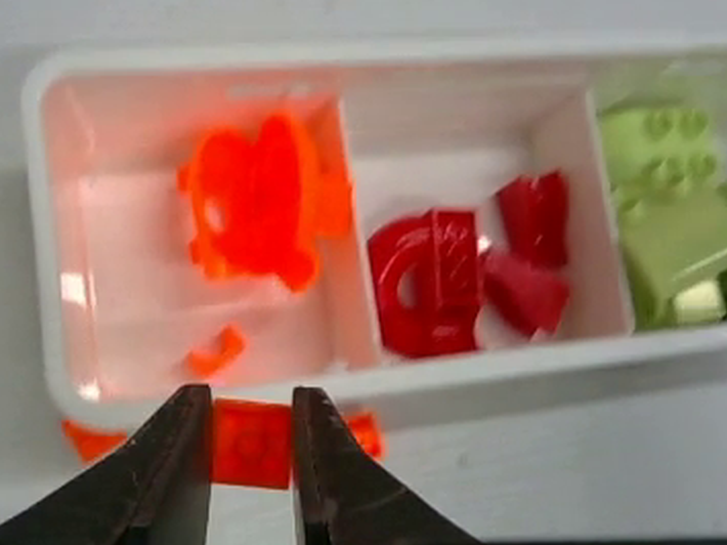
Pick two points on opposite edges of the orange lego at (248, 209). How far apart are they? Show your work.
Real span ≈ 4.6 cm
Edge pixels: (193, 219), (348, 192)
Apparent span = √((348 − 193)² + (219 − 192)²) = 157 px
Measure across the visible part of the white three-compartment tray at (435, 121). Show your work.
Real span ≈ 9.8 cm
Edge pixels: (469, 41), (498, 384)
Apparent span = √((498 − 469)² + (384 − 41)²) = 344 px
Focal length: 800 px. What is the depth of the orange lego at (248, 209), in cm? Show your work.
Distance from the camera = focal length × real span / apparent span = 800 × 4.6 / 157 = 23.4 cm
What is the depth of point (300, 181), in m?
0.224
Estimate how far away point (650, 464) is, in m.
0.292
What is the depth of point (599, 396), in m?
0.291
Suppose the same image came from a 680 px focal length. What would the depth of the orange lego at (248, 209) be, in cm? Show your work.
Distance from the camera = focal length × real span / apparent span = 680 × 4.6 / 157 = 19.9 cm
